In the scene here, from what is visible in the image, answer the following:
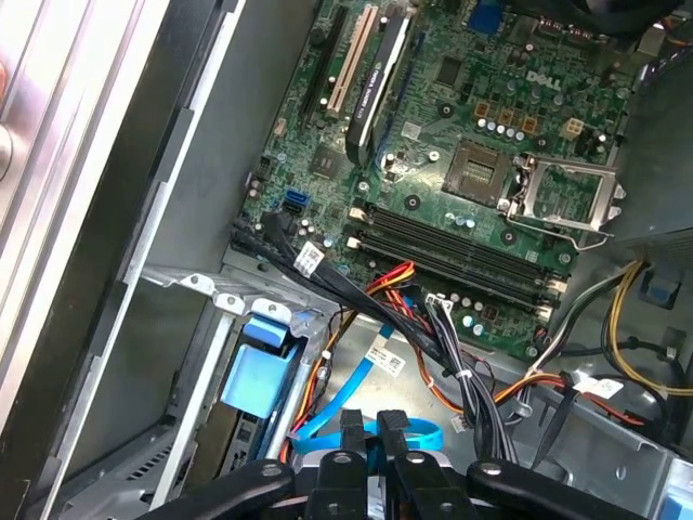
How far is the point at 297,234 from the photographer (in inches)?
12.67

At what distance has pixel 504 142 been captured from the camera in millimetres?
319

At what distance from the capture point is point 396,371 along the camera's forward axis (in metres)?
0.273

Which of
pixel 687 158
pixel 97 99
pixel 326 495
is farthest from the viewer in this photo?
pixel 97 99

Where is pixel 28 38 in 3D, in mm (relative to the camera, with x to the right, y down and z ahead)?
(-269, -193, 364)

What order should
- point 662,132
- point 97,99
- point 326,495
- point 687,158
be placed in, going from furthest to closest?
point 97,99
point 662,132
point 687,158
point 326,495

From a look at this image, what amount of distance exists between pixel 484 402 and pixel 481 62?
24.7 centimetres

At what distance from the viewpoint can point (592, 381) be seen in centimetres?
23.9

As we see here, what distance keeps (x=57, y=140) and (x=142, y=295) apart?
0.217 m

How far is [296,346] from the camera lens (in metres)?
0.193

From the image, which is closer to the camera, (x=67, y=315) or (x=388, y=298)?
(x=67, y=315)

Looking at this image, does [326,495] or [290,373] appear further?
[290,373]

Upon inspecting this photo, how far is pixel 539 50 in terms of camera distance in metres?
0.322

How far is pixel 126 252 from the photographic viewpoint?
17.5cm

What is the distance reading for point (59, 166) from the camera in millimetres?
358

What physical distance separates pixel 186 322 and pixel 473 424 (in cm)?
20.7

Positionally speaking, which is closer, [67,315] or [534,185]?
[67,315]

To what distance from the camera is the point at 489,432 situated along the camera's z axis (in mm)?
234

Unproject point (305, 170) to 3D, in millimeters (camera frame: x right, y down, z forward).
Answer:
(-29, -71, 326)

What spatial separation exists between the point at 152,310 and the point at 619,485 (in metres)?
0.254

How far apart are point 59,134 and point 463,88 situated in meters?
0.333

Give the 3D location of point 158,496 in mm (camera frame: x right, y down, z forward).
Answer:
(-79, 99, 182)

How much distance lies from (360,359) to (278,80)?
0.709 feet
